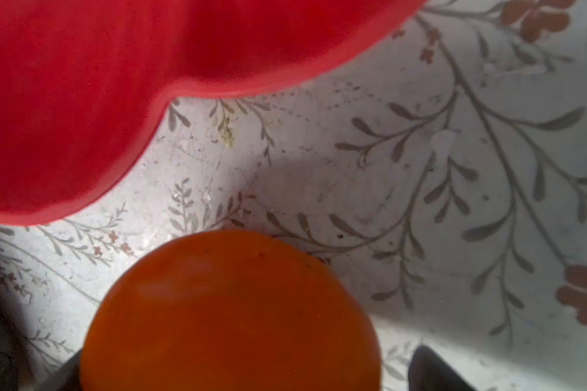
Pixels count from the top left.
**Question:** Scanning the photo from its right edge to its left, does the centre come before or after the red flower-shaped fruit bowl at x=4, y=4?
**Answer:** Before.

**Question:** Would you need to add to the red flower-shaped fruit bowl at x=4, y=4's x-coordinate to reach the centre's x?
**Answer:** Yes.

